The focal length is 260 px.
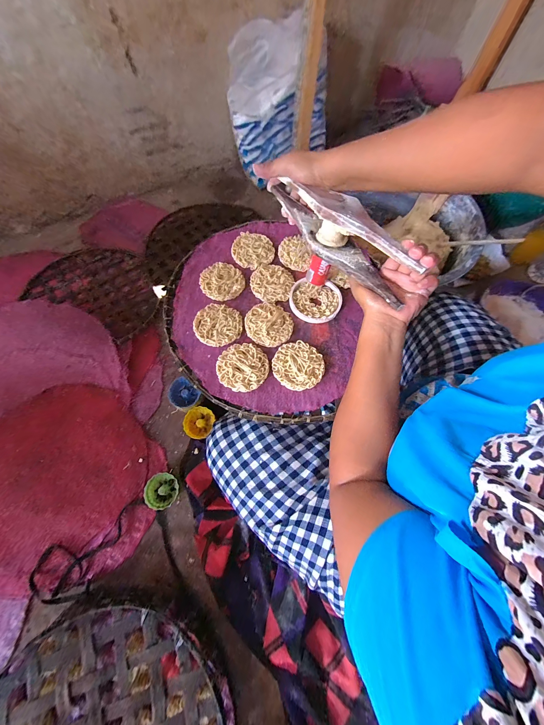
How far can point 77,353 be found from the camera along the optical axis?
1.925 feet

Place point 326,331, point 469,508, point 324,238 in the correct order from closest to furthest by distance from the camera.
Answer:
point 469,508, point 324,238, point 326,331

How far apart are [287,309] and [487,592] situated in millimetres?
383

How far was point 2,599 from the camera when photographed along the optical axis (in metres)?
0.444

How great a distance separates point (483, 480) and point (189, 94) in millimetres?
1031

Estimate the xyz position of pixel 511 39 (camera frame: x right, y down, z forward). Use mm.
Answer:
(756, -1019, 815)

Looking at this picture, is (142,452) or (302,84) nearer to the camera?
(142,452)

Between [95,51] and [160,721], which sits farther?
[95,51]

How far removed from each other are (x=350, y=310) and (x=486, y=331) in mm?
245

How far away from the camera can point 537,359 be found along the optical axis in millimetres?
216

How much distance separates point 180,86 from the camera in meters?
0.680

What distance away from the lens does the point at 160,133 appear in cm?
73.0

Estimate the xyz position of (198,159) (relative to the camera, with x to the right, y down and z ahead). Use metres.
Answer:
(-0.234, -0.647, 0.823)

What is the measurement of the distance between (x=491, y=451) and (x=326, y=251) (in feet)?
0.938

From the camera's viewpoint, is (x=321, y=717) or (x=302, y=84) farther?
(x=302, y=84)

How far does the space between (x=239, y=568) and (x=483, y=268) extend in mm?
992

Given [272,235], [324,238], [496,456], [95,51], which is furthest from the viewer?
[95,51]

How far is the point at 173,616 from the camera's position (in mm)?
409

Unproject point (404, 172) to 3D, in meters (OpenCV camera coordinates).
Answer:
(0.149, -0.215, 0.292)

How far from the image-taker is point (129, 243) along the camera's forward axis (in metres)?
0.748

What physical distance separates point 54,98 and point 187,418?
31.41 inches

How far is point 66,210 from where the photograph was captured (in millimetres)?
752

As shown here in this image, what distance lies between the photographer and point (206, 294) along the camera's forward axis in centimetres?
43.5
